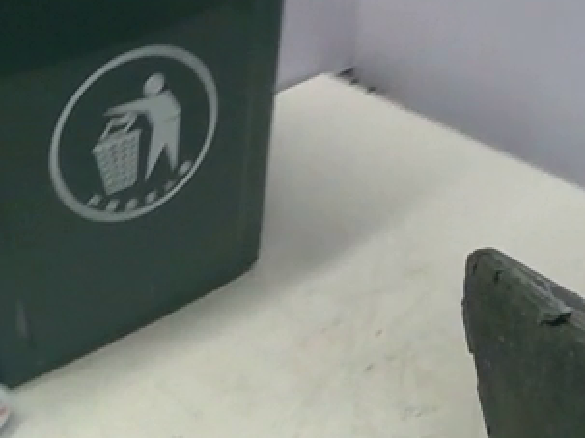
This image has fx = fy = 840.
Operator: Work out how far the point at (x=294, y=68) is from the camera's viewpoint. Give it in metres.
Robot: approx. 1.03 metres
Operator: At what distance from the camera does the point at (x=437, y=66) appear, in metres?
Robot: approx. 1.01 metres
Operator: Compute the depth of the point at (x=491, y=236) in camera coordinates. Give it in metres.
Robot: approx. 0.80 metres
Operator: What's the difference between how far the point at (x=329, y=74) is and how far the point at (x=408, y=357) is from the camera, in metres?
Robot: approx. 0.42 metres
